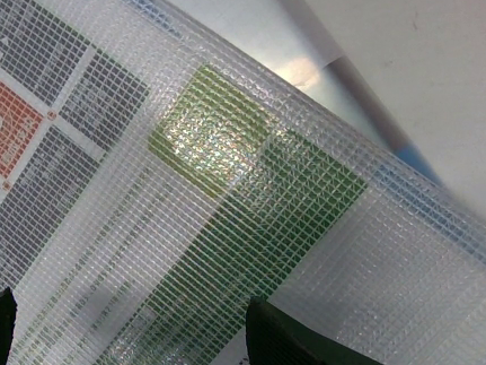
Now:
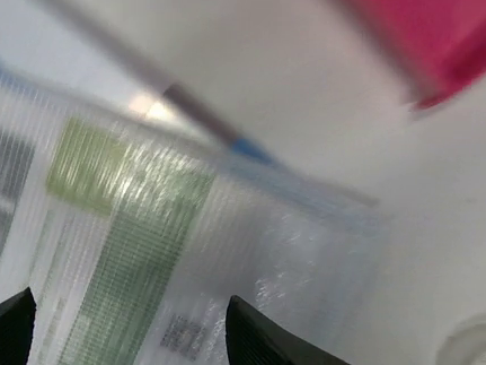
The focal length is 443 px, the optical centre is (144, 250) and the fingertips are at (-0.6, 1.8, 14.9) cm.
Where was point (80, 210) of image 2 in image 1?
[184, 179]
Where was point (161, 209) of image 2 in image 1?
[287, 204]
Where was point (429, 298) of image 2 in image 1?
out of view
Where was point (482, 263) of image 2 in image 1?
out of view
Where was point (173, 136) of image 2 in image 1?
[333, 118]
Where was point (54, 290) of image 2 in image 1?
[123, 267]
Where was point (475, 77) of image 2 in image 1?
out of view
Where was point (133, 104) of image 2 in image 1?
[286, 69]
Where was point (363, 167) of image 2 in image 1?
out of view
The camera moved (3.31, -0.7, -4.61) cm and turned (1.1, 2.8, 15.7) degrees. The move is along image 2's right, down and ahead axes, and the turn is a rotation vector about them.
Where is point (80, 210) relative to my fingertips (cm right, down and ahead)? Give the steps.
In image 1: (184, 179)
Lens distortion: small
Without the rotation = (184, 179) rotated by (-1.1, -2.8, -15.7) degrees = (143, 183)
Disparity in x = 143 - 80 = 63 px
Pixels from centre = 143 - 144 = -1 px
Depth = (focal length × move right - pixels from centre × move ahead) / disparity = (443 × 3.31 - (-1) × (-4.61)) / 63 = (1466.33 - 4.61) / 63 = 1461.72 / 63 = 23.2 cm
Right of the camera = (x - centre x) × depth / focal length = (80 - 144) × 23.2 / 443 = -3.4 cm
Down from the camera = (y - centre y) × depth / focal length = (210 - 250) × 23.2 / 443 = -2.1 cm
From the fingertips = (right, down, depth) - fingertips = (-3.4, -2.1, 23.2) - (-0.6, 1.8, 14.9) = (-2.8, -3.9, 8.3) cm
Between the fingers? no
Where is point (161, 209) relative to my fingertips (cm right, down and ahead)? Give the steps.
In image 1: (287, 204)
Lens distortion: small
Without the rotation = (287, 204) rotated by (-1.1, -2.8, -15.7) degrees = (247, 180)
Disparity in x = 247 - 161 = 86 px
Pixels from centre = 247 - 144 = 103 px
Depth = (focal length × move right - pixels from centre × move ahead) / disparity = (443 × 3.31 - 103 × (-4.61)) / 86 = (1466.33 - (-474.83)) / 86 = 1941.16 / 86 = 22.6 cm
Right of the camera = (x - centre x) × depth / focal length = (161 - 144) × 22.6 / 443 = 0.9 cm
Down from the camera = (y - centre y) × depth / focal length = (209 - 250) × 22.6 / 443 = -2.1 cm
From the fingertips = (right, down, depth) - fingertips = (0.9, -2.1, 22.6) - (-0.6, 1.8, 14.9) = (1.5, -3.9, 7.7) cm
Between the fingers? no
